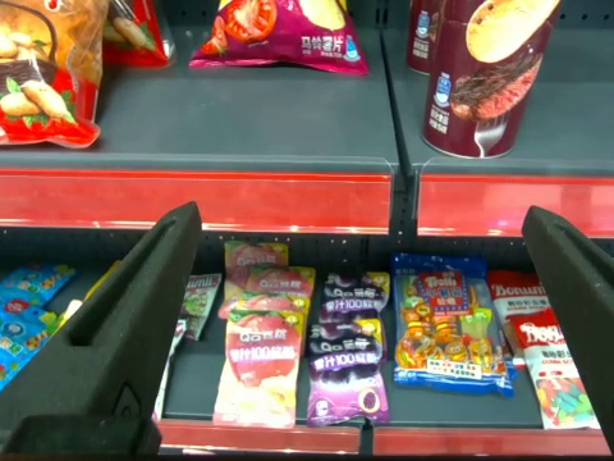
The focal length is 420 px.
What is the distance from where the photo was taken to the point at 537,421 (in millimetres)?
531

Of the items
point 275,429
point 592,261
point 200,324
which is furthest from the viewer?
point 200,324

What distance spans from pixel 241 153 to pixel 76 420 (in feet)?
0.778

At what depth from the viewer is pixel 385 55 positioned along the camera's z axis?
422 mm

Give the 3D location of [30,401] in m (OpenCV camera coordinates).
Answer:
(-0.043, 0.027, 0.068)

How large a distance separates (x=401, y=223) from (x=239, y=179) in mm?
112

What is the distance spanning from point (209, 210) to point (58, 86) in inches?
5.54

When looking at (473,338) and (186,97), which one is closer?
(186,97)

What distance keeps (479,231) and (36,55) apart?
326 millimetres

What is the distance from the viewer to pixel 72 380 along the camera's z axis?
0.071 m

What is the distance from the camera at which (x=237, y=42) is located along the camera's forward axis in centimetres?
38.6

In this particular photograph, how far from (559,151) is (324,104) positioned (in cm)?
17.9

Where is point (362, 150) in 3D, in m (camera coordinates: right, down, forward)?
(0.039, -0.055, 0.289)

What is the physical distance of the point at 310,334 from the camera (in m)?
0.633

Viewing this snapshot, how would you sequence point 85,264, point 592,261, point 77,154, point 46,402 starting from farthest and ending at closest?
point 85,264 → point 77,154 → point 592,261 → point 46,402

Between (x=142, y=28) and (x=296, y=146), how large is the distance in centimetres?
22.9

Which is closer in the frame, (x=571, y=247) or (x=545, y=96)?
(x=571, y=247)

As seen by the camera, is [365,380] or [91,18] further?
[365,380]

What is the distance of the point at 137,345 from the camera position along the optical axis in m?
0.085

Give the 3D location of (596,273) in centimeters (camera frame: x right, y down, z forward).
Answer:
(6.7, 1.0, 9.3)

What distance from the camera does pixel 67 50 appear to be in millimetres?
320

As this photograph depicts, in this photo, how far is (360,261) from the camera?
0.718 metres

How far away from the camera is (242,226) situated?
0.285 metres
